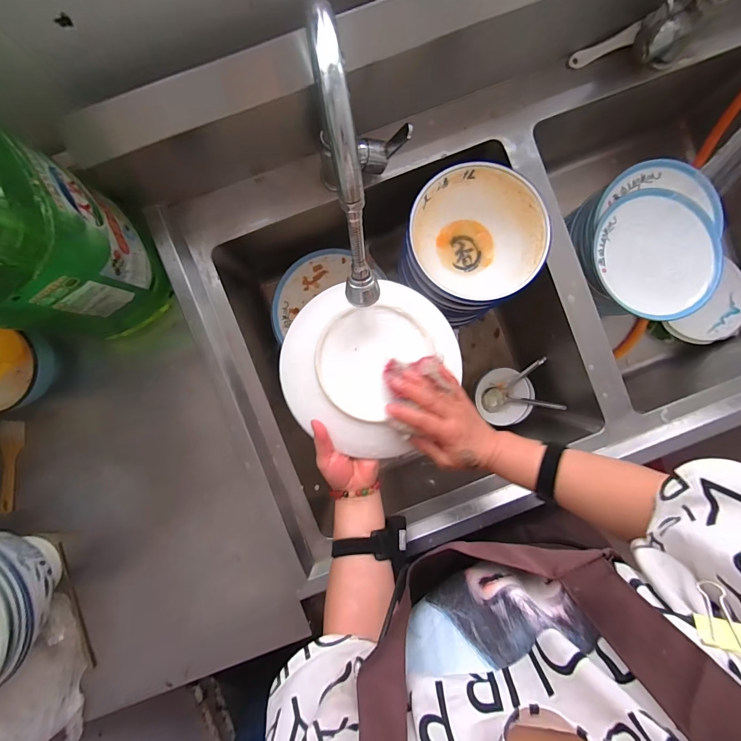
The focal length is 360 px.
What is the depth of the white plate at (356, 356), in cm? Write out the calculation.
Opposite edges: (278, 369), (462, 369)
Physical span: about 24.6 cm
Apparent span = 462 - 278 = 184 px
Distance = focal length * physical span / apparent span = 360 * 24.6 / 184 = 48.1 cm
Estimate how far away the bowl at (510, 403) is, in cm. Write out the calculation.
Opposite edges: (474, 397), (535, 397)
Physical span: about 12.7 cm
Apparent span = 535 - 474 = 61 px
Distance = focal length * physical span / apparent span = 360 * 12.7 / 61 = 75.0 cm
